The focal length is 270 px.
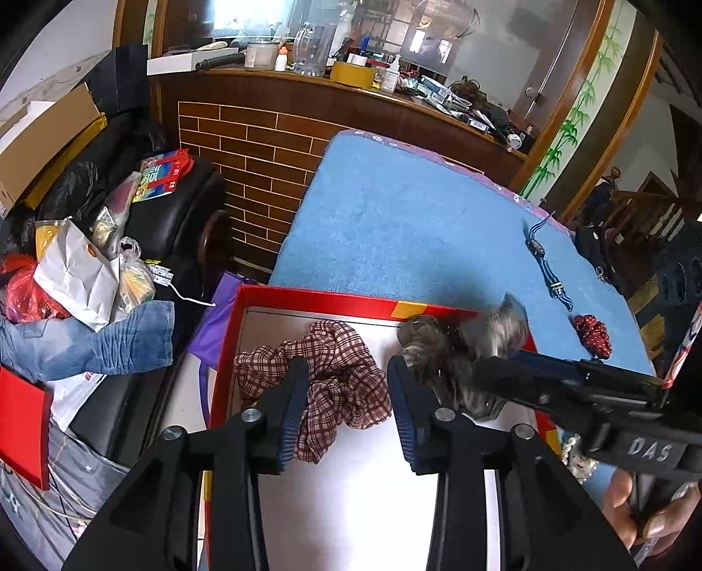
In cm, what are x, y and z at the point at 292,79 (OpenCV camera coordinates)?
(-13.9, -52.5, 49.5)

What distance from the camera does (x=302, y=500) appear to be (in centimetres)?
12.4

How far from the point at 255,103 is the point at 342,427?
2.508ft

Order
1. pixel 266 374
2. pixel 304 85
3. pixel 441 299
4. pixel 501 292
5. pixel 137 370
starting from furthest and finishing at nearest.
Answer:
1. pixel 304 85
2. pixel 137 370
3. pixel 501 292
4. pixel 441 299
5. pixel 266 374

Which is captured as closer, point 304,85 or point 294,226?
point 294,226

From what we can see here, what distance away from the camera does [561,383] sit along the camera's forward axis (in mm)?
83

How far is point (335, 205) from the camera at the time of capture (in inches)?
12.32

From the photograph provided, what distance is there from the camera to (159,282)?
549 millimetres

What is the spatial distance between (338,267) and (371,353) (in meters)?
0.096

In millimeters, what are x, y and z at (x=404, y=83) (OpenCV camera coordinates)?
(161, -610, 595)

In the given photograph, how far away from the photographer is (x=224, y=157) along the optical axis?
0.713 metres

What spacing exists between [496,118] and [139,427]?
47.90 inches

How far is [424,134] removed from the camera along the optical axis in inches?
23.03

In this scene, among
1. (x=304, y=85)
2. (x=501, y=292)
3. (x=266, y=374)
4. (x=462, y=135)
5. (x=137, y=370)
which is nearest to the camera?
(x=266, y=374)

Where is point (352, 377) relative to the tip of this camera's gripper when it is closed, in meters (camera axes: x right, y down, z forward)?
(0.002, 0.014, 0.022)

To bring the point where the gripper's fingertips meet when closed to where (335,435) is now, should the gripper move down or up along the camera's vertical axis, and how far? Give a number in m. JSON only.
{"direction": "down", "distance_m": 0.042}

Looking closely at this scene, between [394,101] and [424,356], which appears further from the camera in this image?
[394,101]

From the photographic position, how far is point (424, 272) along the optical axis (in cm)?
28.1

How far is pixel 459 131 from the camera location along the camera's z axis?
56.4cm

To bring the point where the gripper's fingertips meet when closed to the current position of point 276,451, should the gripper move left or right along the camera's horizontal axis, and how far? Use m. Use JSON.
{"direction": "left", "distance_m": 0.020}

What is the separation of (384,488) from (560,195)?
107.2 cm

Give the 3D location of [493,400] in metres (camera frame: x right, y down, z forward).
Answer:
(0.088, 0.065, 0.138)

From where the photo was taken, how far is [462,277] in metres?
0.295

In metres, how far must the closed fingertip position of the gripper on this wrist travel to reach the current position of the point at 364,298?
0.069

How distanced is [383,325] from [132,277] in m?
0.612

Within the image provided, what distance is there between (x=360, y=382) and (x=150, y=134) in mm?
978
